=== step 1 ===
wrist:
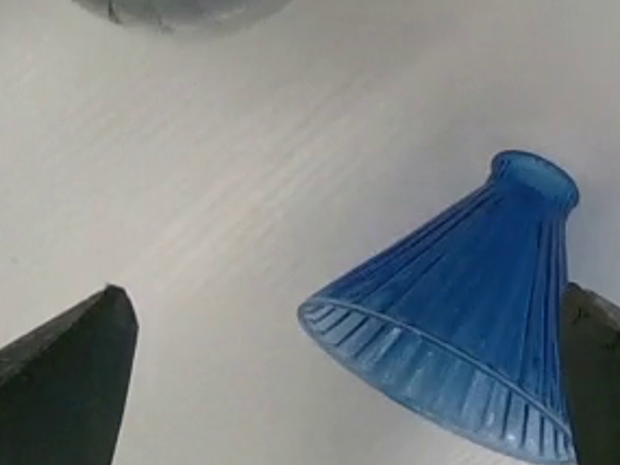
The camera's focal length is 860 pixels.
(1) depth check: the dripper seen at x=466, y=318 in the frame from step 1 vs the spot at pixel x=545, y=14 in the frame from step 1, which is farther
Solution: spot at pixel x=545, y=14 in the frame from step 1
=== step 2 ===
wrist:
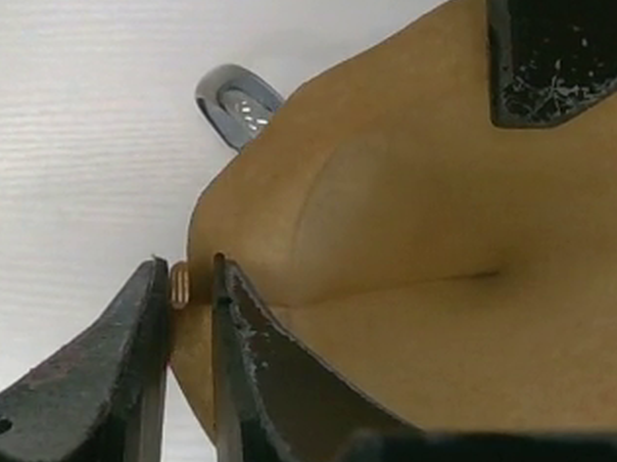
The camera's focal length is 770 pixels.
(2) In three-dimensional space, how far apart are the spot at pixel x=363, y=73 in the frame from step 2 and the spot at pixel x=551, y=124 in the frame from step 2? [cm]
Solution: 3.5
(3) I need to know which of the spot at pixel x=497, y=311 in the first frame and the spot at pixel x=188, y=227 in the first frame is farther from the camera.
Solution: spot at pixel x=188, y=227 in the first frame
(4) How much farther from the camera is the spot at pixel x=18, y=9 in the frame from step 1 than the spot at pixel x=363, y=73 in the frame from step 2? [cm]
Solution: 17.5
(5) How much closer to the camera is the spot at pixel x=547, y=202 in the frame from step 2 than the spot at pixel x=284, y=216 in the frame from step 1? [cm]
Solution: 14.8
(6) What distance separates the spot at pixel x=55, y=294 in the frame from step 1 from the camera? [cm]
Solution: 32.2
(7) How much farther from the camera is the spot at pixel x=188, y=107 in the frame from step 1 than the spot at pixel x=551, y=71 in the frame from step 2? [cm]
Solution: 18.0
